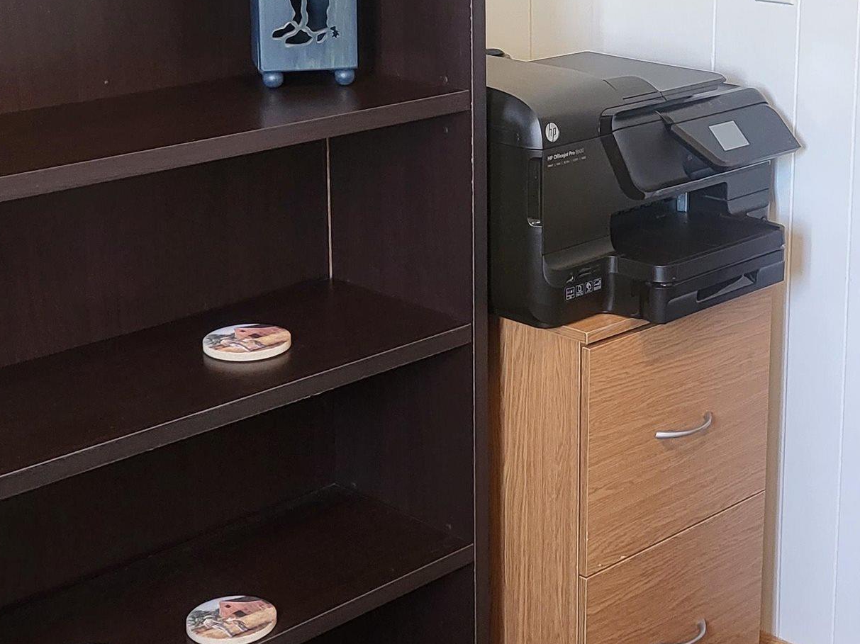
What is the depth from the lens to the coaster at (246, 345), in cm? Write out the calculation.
Edges: (201, 343), (292, 343)
Physical size across the line of sight: about 11.0 cm
Size in the image = 292 - 201 = 91 px
Focal length: about 1640 px
Depth = focal length * physical size / size in the image = 1640 * 11.0 / 91 = 198.2 cm
